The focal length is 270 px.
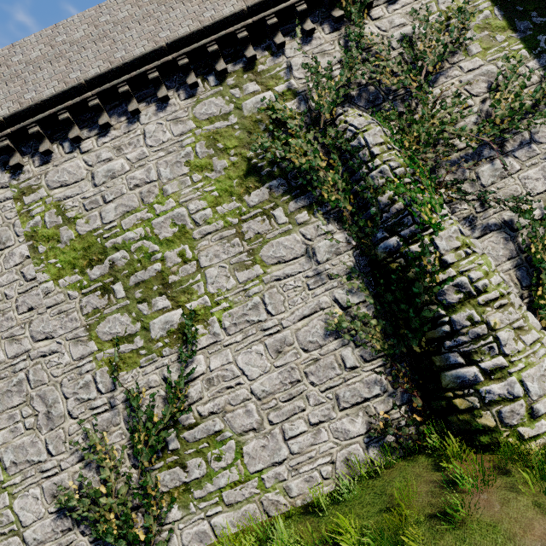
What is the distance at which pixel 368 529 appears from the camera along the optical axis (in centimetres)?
488

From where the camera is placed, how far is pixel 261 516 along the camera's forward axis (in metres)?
6.60

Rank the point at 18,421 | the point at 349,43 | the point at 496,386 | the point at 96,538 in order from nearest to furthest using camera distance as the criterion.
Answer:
1. the point at 496,386
2. the point at 96,538
3. the point at 18,421
4. the point at 349,43

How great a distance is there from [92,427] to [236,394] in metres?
3.92

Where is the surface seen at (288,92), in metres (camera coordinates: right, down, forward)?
(0.48, -5.51, 8.34)

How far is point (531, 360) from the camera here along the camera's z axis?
566cm

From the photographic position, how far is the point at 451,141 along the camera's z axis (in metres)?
7.77

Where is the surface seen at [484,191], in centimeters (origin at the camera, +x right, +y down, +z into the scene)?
(554, -214, 717)

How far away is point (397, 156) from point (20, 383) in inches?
468

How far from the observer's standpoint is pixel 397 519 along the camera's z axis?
4812 mm

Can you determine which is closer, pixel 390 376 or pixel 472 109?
pixel 390 376

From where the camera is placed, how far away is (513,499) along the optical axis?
4.52 metres

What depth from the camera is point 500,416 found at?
5488mm

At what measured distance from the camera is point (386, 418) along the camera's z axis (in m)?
6.76

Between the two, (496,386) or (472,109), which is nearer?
(496,386)

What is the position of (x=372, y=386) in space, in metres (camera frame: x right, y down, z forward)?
(2.51, 2.86, 6.90)

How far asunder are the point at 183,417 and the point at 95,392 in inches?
98.8

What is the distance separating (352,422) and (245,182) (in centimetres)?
704

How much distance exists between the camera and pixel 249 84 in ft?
27.8

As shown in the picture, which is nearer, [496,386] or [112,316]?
[496,386]

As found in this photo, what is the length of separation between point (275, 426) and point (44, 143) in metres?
10.7

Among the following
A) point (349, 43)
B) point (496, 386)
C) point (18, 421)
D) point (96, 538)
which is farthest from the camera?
point (349, 43)

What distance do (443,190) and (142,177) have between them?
8.70 m
